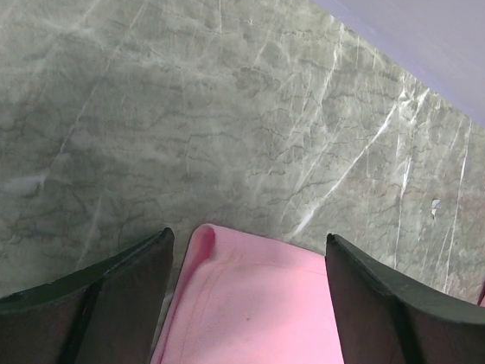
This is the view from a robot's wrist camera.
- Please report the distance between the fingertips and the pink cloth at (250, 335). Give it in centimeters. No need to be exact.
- 7 centimeters.
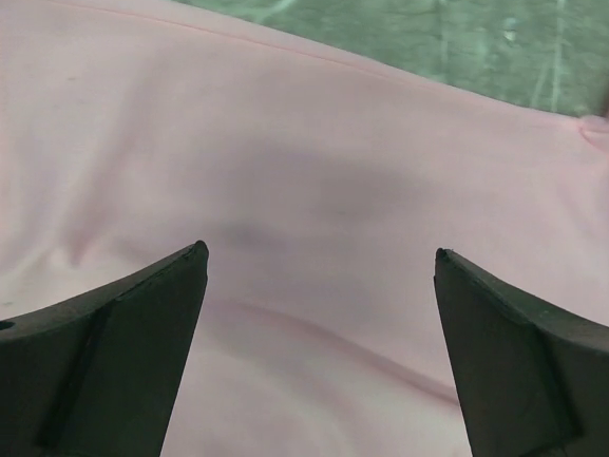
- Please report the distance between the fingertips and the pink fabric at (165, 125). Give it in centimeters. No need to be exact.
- 12 centimeters.
